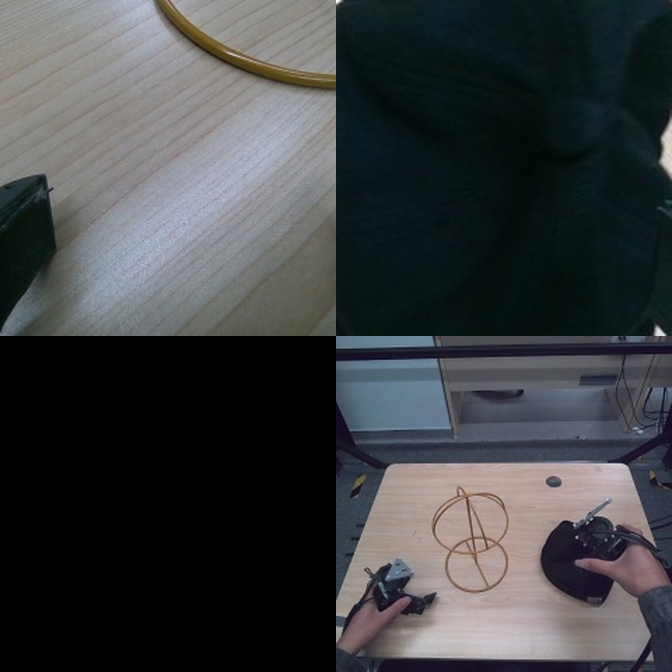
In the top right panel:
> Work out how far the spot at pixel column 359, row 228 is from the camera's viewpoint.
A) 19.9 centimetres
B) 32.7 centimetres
A) 19.9 centimetres
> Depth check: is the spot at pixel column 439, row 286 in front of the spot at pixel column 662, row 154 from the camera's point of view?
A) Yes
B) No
A) Yes
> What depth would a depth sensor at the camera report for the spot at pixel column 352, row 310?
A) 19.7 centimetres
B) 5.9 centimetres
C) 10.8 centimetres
A) 19.7 centimetres
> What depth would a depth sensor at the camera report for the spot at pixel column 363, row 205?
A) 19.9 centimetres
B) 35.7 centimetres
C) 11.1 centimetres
A) 19.9 centimetres
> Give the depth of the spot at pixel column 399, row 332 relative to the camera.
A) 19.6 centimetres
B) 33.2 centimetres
A) 19.6 centimetres
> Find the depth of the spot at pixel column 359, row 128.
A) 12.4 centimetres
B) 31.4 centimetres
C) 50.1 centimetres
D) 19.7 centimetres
D) 19.7 centimetres
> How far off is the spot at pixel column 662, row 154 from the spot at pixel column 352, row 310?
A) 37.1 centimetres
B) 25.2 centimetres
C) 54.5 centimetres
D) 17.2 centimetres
D) 17.2 centimetres
